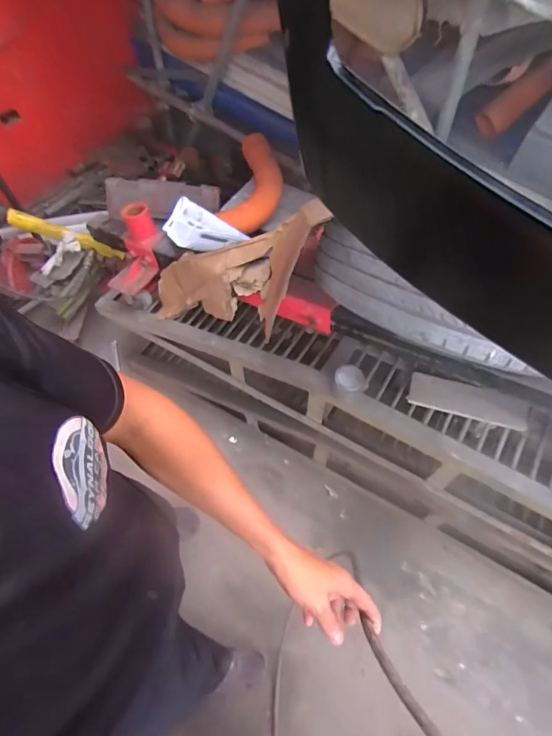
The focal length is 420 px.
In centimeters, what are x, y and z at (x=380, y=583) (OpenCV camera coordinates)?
(32.8, 67.5, 132.7)

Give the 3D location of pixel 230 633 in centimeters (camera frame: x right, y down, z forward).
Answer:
(-13.4, 78.1, 124.4)

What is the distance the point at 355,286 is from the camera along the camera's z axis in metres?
0.906

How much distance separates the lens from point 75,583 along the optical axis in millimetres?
287

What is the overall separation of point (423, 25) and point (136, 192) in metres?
1.156

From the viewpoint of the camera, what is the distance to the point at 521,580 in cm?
127.2

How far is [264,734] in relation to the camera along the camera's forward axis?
3.793 feet

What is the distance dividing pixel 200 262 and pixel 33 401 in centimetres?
101.9

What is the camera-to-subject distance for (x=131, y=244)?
1401 millimetres

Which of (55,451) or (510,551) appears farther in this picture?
(510,551)

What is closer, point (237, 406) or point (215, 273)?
point (215, 273)

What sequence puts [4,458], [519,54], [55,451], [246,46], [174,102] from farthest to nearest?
[174,102]
[246,46]
[519,54]
[55,451]
[4,458]

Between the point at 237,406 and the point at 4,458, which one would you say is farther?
the point at 237,406

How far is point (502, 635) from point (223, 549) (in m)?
0.858

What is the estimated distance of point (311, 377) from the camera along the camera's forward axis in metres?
1.136

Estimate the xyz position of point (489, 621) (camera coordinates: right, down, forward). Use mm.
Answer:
(631, 748, 1247)

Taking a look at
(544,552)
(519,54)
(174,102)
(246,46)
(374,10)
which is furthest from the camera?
(174,102)

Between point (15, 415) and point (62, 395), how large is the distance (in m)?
0.050

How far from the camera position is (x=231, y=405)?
153.2 centimetres

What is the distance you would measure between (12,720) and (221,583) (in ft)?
3.884

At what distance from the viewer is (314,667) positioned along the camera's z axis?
1.218 meters

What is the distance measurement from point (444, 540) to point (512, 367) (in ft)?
2.499

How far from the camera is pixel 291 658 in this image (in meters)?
1.232
